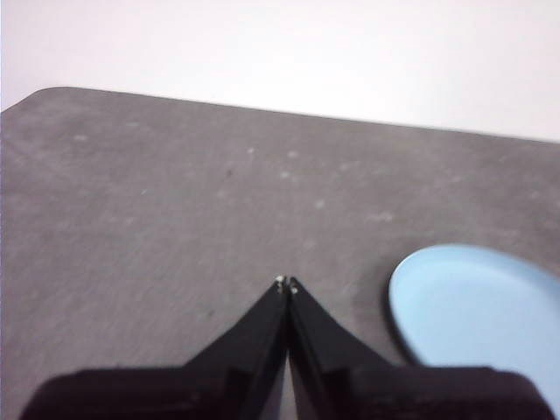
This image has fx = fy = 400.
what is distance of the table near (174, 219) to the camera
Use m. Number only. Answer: 0.430
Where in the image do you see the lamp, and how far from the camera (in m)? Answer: no lamp in this image
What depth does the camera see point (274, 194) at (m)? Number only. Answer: 0.509
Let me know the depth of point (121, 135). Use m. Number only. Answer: 0.587
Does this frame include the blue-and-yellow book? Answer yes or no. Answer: no
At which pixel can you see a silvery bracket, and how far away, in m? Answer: no silvery bracket visible
